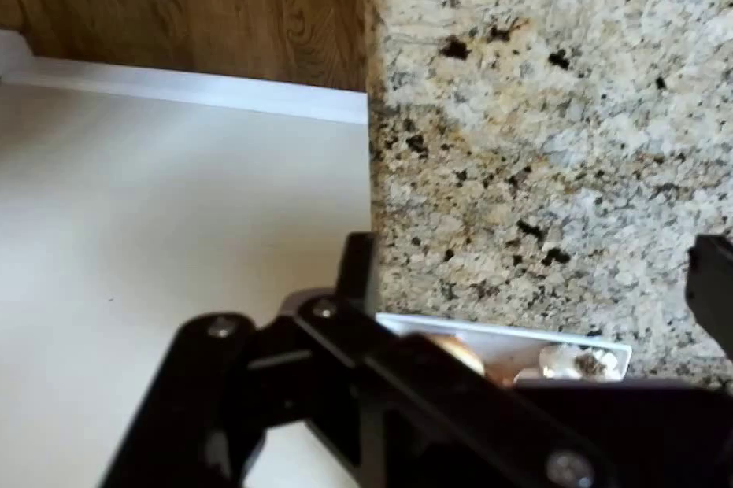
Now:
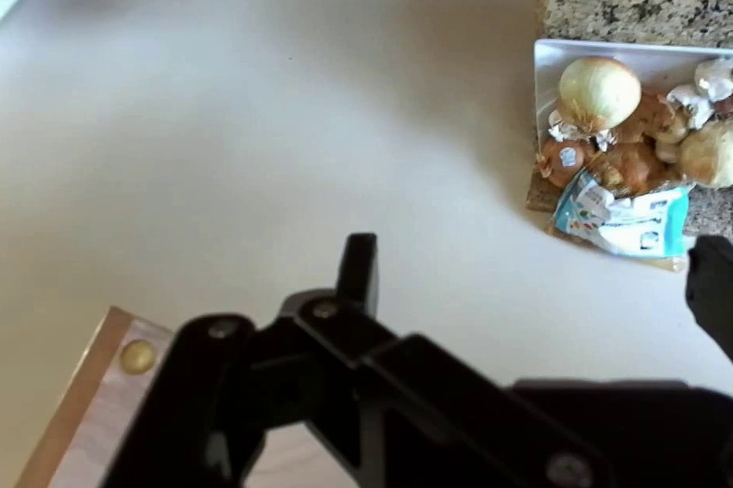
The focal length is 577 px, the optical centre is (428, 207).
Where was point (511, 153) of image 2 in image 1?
hidden
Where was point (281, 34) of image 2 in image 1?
[108, 271]
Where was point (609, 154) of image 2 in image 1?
hidden
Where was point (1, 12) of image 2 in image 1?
out of view
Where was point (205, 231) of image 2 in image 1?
out of view
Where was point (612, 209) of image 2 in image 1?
out of view
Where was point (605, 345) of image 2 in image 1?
out of view
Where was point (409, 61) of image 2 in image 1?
[251, 311]
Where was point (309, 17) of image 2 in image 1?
[146, 255]
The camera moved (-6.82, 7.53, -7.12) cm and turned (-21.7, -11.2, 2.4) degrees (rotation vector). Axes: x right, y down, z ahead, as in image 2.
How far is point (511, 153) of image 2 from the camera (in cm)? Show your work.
In image 1: hidden, so can't triangulate
Depth ≈ 95.7 cm
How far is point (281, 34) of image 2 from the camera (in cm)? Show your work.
In image 1: (108, 271)
Lens distortion: small
Without the rotation = (108, 271) rotated by (21.7, 11.2, -2.4) degrees = (236, 62)
Shift in x = 236 - 281 = -45 px
Pixels from centre = 236 - 428 = -192 px
Depth = (focal length · move right - pixels from centre · move ahead) / shift = (577 · (-6.82) - (-192) · (-7.12)) / (-45) = (-3935.14 - 1367.04) / (-45) = -5302.18 / (-45) = 117.8 cm
